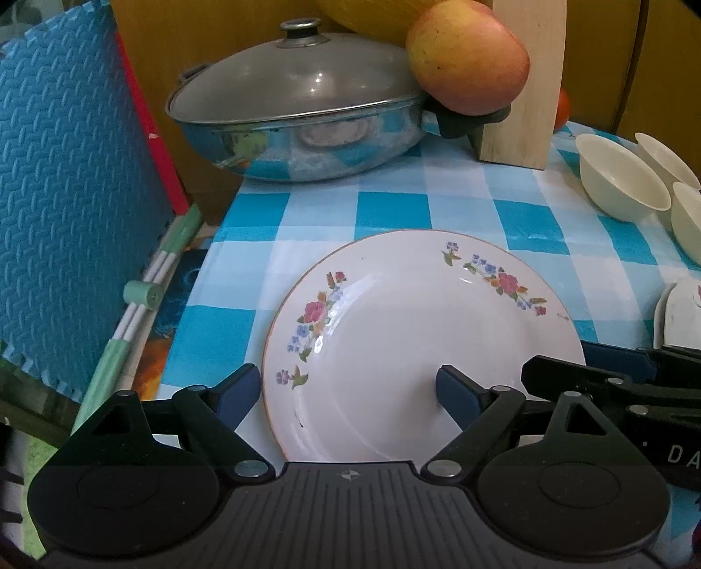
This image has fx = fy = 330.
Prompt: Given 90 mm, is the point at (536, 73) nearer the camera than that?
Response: no

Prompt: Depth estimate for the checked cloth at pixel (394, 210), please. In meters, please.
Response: 0.235 m

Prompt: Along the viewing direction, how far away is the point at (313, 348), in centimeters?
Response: 16.7 cm

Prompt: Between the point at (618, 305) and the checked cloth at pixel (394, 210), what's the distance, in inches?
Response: 7.3 in

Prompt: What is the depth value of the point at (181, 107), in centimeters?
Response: 21.7 cm

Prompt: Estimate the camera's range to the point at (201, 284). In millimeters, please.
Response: 210 mm

